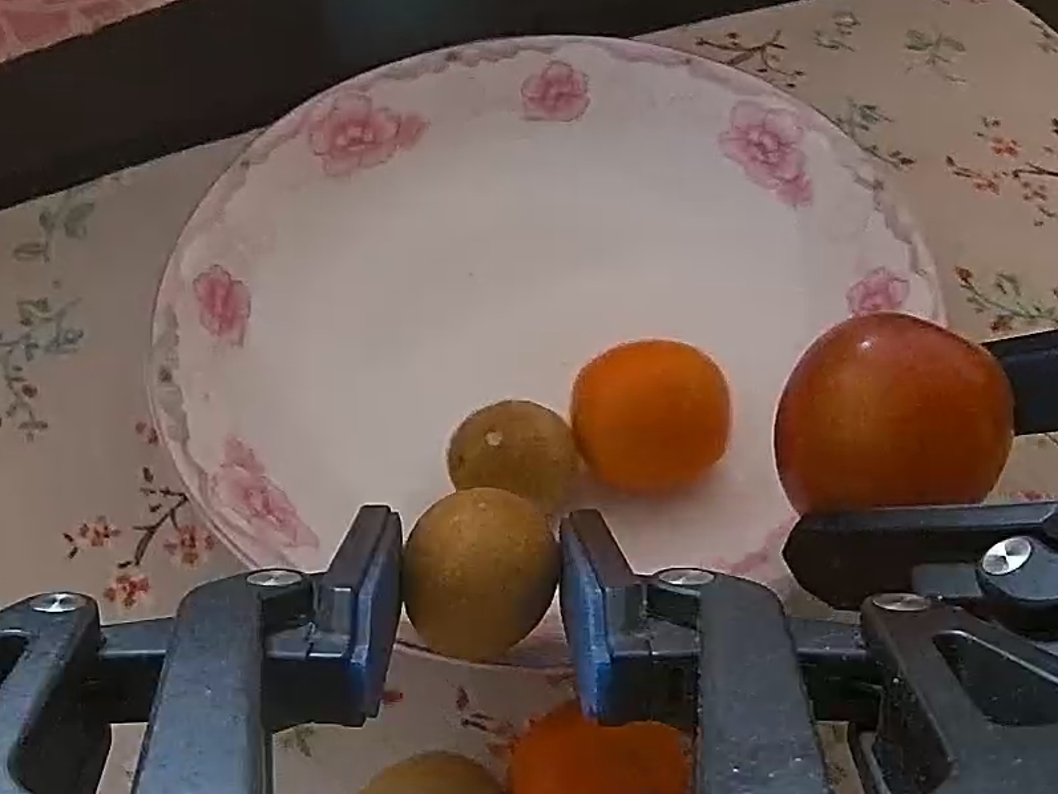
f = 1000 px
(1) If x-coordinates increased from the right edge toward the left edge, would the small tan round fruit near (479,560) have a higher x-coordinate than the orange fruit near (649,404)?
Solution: Yes
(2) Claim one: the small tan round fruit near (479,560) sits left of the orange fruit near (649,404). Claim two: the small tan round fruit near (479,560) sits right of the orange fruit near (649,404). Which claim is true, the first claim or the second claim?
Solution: The first claim
